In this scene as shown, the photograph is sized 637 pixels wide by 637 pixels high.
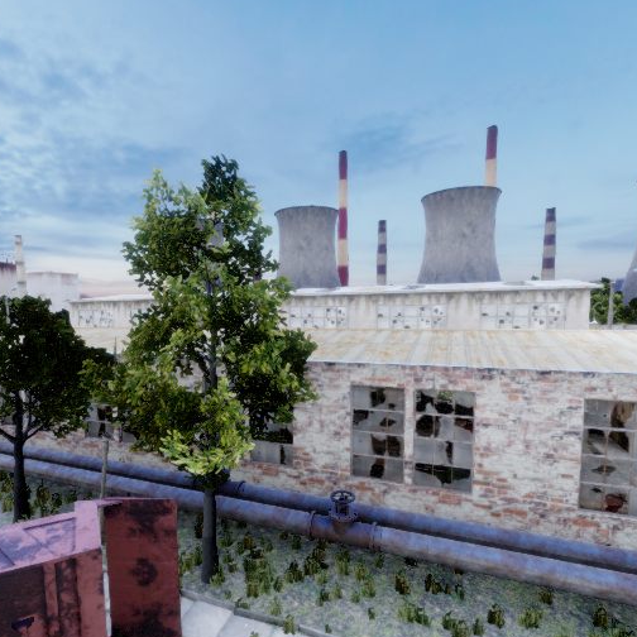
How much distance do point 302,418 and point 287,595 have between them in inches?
220

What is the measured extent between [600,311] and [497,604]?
80.7 m

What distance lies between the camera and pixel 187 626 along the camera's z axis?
25.9 ft

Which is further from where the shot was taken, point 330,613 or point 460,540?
point 460,540

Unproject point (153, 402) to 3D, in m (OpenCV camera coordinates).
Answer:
(-3.68, 1.88, 8.57)

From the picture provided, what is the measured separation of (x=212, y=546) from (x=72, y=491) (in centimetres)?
723

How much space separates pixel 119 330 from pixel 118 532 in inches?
674

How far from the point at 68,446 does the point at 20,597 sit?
559 inches

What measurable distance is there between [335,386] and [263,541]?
5.18 m

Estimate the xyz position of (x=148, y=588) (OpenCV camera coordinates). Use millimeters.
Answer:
(-3354, 5328, 7299)

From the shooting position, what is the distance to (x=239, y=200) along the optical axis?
8.58m

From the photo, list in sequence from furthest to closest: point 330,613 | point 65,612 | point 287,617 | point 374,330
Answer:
point 374,330 > point 330,613 > point 287,617 > point 65,612

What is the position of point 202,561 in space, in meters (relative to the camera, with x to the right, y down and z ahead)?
(-2.88, 6.06, 9.38)

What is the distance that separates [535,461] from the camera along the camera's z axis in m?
11.6

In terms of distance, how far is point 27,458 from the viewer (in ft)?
48.4

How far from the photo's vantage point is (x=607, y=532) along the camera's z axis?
36.4 feet

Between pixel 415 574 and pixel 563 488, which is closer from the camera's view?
pixel 415 574

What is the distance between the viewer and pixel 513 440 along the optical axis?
11.7 m

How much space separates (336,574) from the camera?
32.3 feet

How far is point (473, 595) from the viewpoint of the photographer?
929 cm

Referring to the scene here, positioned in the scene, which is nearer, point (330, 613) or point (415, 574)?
point (330, 613)

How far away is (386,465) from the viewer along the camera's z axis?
14.9 meters

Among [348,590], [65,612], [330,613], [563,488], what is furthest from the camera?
[563,488]
